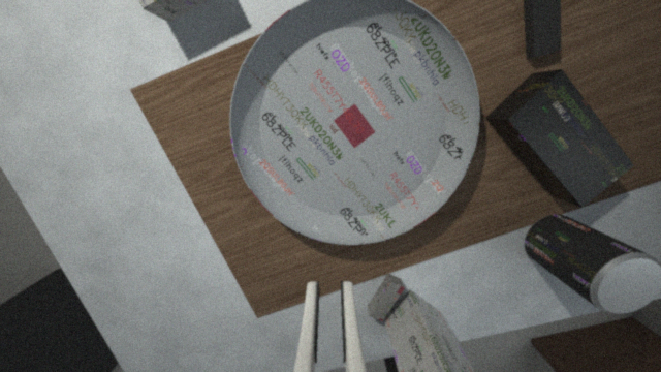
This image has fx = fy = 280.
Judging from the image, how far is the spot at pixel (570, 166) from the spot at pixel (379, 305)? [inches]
11.3
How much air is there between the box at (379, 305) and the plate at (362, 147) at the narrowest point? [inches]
2.9
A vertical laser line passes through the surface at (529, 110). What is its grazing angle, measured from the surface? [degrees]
89
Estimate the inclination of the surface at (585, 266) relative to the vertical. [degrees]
0
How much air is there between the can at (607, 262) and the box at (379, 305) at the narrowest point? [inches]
6.9
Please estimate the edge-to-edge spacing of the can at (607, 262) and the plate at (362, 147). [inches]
5.5
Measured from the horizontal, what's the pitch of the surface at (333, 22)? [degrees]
34
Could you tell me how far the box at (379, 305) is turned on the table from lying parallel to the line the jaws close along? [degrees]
63
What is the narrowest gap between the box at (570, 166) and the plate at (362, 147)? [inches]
1.0
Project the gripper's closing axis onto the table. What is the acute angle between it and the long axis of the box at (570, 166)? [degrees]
43
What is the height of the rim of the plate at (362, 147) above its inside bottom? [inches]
1.1
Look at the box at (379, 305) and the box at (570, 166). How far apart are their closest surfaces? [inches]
8.8
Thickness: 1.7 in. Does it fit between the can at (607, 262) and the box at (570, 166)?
No.
